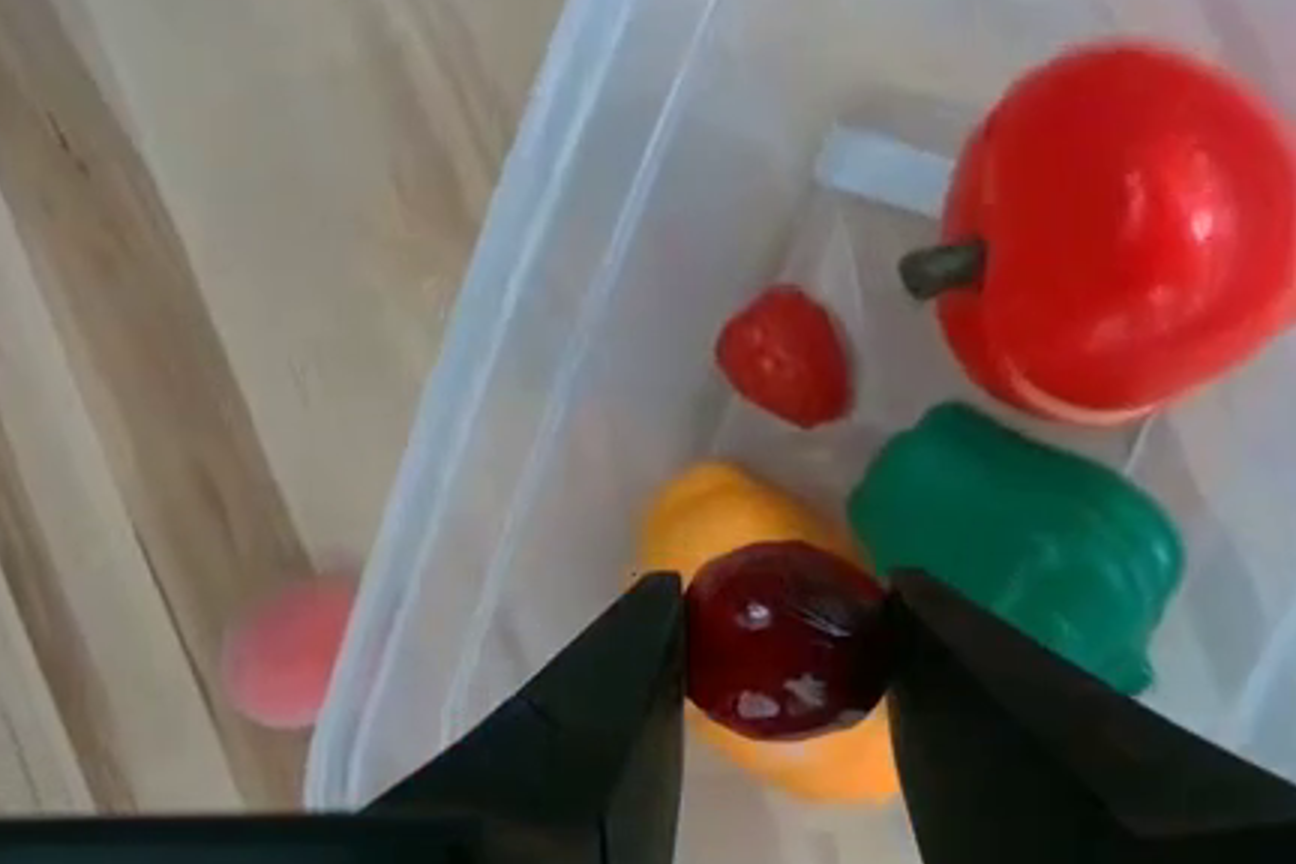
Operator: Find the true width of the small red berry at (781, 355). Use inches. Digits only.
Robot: 1.1
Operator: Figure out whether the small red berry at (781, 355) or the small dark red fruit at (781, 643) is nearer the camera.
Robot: small dark red fruit
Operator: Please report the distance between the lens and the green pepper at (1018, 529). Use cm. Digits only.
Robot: 15.4
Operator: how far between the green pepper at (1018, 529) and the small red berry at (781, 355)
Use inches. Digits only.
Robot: 2.1
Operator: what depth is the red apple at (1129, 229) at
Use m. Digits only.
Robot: 0.135
